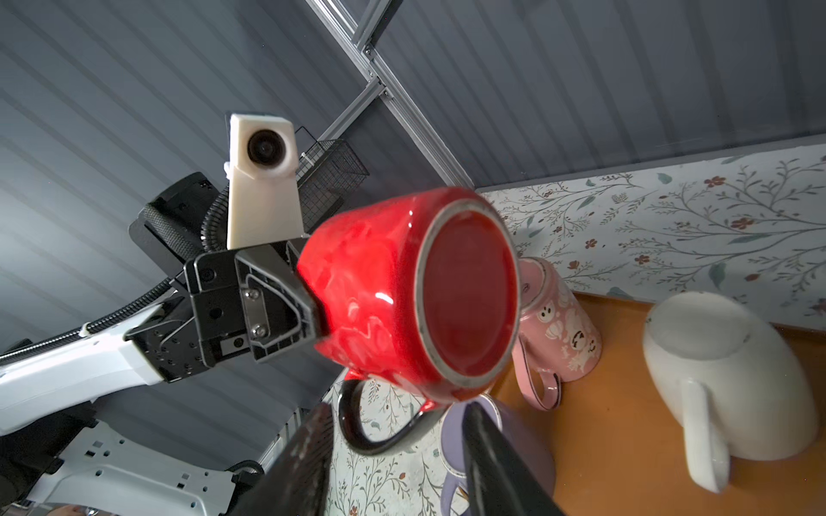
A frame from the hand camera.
direction to move the white mug located at (724, 366) to reach the purple mug located at (534, 454), left or right: left
the on-screen vertical direction for getting the purple mug located at (534, 454) to the white mug located at (724, 366) is up
the white mug located at (724, 366) is the destination; in depth from the camera, the purple mug located at (534, 454) goes closer
